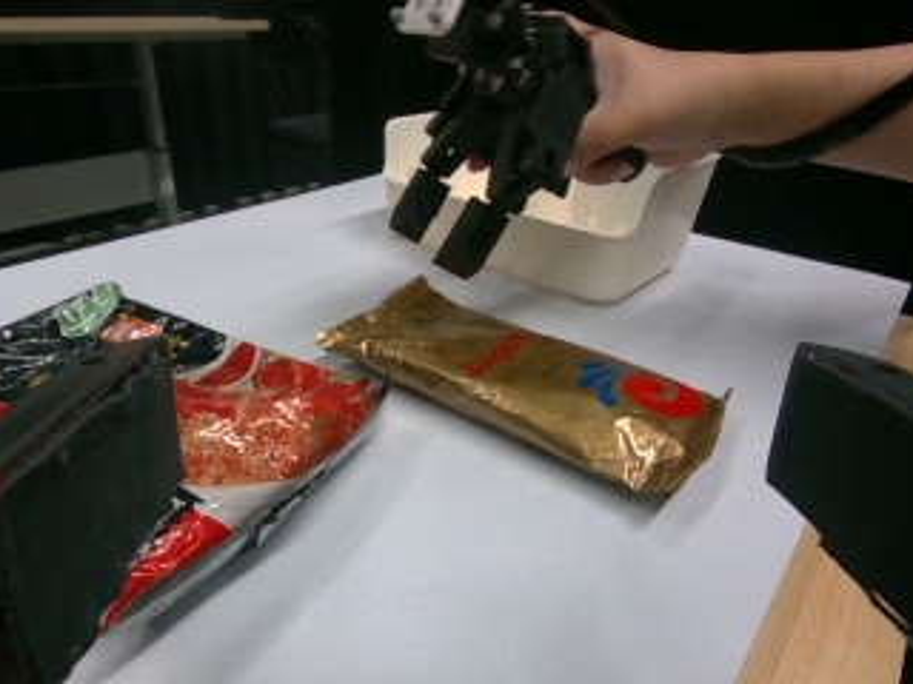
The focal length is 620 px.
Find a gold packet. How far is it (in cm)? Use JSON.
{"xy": [623, 420], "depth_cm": 27.1}
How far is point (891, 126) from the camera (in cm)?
30.0
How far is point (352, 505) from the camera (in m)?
0.253
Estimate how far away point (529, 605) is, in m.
0.215
